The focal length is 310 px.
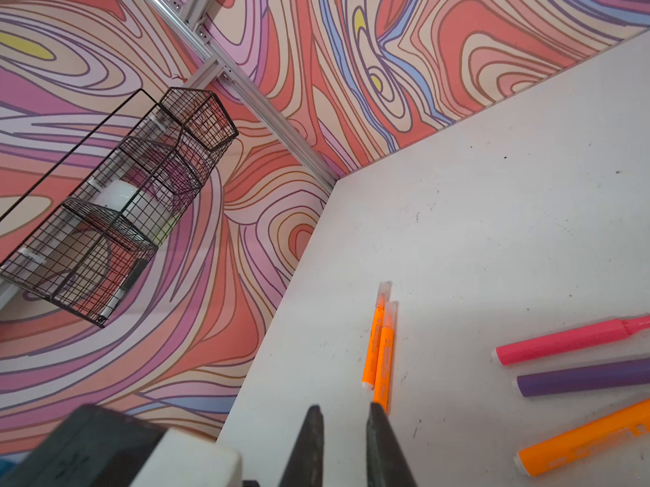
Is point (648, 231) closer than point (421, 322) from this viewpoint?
Yes

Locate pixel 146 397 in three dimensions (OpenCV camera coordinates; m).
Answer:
(-0.303, 0.247, 0.553)

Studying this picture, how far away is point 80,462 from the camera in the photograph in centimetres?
7.2

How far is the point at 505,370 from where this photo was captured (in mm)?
274

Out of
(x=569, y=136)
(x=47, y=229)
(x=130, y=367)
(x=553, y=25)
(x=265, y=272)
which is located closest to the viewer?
(x=569, y=136)

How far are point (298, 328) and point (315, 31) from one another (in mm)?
525

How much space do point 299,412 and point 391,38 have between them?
1.947 feet

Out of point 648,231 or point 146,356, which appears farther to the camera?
point 146,356

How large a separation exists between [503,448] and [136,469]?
27.3cm

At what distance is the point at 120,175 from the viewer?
556 millimetres

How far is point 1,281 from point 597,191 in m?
0.734

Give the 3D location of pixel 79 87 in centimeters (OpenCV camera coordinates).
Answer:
(-41.9, -25.1, 56.0)

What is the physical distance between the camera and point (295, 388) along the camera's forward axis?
0.469m

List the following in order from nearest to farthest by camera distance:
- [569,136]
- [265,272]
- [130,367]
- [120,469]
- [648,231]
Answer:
[120,469] < [648,231] < [569,136] < [130,367] < [265,272]

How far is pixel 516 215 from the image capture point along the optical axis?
0.359 meters

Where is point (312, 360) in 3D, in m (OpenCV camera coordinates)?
(-0.018, 0.167, 0.480)

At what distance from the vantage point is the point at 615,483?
7.50 inches

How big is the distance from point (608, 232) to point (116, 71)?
77.9 centimetres

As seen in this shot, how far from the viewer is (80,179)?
52.9 cm

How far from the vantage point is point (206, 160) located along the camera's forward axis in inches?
24.44

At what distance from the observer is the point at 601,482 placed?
195mm

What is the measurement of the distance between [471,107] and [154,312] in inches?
26.77
